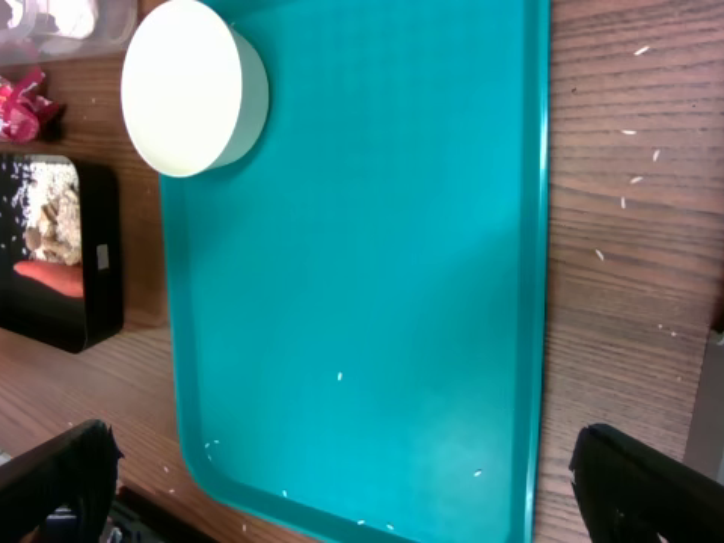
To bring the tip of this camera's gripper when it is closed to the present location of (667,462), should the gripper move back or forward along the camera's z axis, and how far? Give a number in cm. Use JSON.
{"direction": "back", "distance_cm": 1.9}

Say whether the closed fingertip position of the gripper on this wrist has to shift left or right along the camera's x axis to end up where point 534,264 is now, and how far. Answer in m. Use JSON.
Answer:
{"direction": "right", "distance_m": 0.103}

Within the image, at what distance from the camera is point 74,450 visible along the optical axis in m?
0.080

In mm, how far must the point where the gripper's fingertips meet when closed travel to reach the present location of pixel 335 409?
284

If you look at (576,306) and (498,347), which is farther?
(498,347)

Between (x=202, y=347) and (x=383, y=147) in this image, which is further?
(x=202, y=347)

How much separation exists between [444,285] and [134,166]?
0.999 feet

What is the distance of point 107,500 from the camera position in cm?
9.3

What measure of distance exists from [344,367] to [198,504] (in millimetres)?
234

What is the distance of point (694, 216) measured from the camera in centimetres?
25.3

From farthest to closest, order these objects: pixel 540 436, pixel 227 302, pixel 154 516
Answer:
pixel 154 516
pixel 227 302
pixel 540 436

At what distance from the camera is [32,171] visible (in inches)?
19.87

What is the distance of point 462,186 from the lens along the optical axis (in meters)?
0.303

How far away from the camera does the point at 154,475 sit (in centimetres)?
48.7

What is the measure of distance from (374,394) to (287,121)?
8.16 inches

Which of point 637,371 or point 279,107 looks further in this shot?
point 279,107

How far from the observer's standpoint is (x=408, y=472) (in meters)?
0.349

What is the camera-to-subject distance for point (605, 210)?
0.272 metres

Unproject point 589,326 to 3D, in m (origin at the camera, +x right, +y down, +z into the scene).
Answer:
(0.130, 0.031, 0.284)

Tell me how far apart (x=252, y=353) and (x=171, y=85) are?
8.48 inches

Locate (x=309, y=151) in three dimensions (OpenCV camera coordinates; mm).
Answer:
(-37, -86, 349)

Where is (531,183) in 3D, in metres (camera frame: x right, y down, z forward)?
(0.097, -0.051, 0.283)

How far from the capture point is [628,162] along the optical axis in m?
0.263

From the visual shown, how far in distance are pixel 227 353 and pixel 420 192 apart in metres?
0.218

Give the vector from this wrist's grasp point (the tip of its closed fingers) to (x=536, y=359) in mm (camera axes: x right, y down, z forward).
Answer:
(107, 18, 200)

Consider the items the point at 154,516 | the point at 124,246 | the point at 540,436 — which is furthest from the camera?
the point at 154,516

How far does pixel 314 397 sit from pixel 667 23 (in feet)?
1.047
